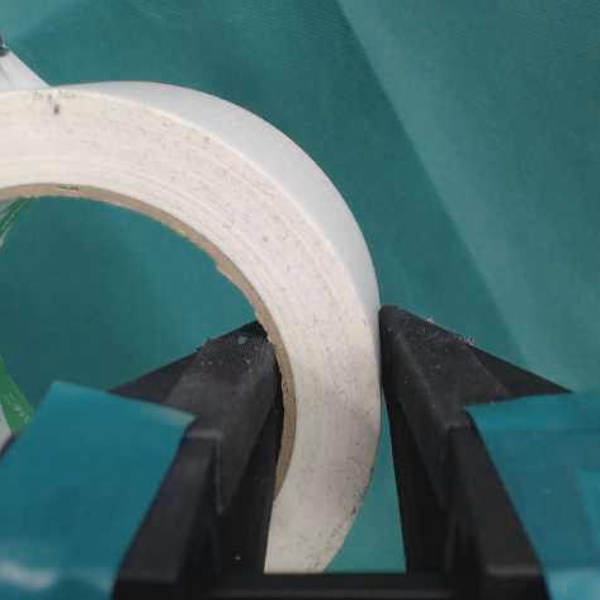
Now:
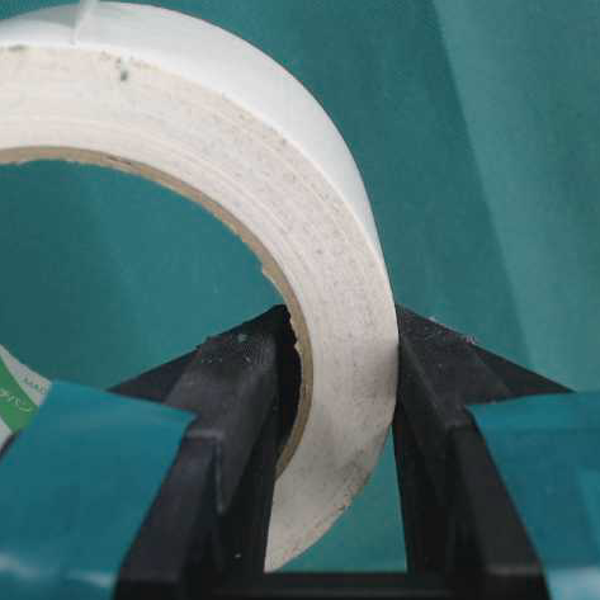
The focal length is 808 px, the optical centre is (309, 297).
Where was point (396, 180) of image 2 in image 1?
hidden
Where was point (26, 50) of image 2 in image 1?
moved
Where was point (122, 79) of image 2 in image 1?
moved
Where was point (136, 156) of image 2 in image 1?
moved
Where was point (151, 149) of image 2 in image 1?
moved
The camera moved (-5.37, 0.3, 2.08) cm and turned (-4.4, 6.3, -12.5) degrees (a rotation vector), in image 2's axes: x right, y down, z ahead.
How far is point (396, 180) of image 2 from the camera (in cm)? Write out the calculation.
Same point in image 1: hidden, so can't triangulate
Depth ≈ 30.0 cm
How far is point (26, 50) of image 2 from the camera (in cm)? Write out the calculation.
Same point in image 1: it moved, so can't triangulate
Depth ≈ 10.3 cm
